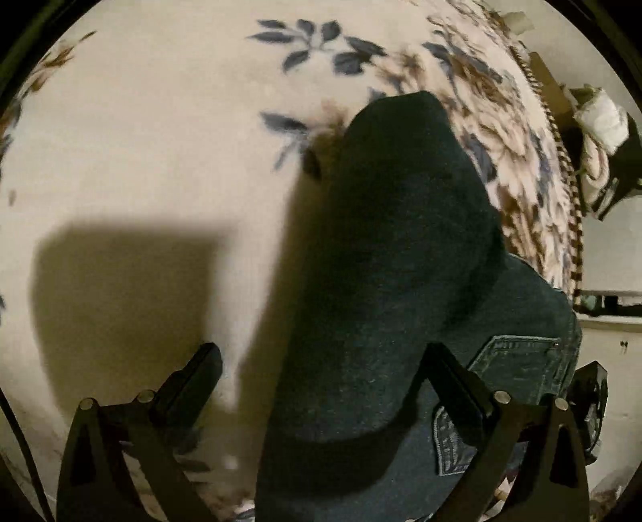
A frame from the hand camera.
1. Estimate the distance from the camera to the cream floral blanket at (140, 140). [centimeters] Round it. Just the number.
7
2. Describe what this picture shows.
A wrist or gripper camera looks down at a folded piece of dark denim with a pocket, lying on a cream fabric printed with flowers and leaves, with two black gripper fingers at the bottom edge.
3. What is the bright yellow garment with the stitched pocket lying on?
The garment with the stitched pocket is dark blue-grey, not bright yellow, and it lies on a cream floral fabric.
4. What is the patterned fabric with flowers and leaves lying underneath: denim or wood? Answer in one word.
Denim
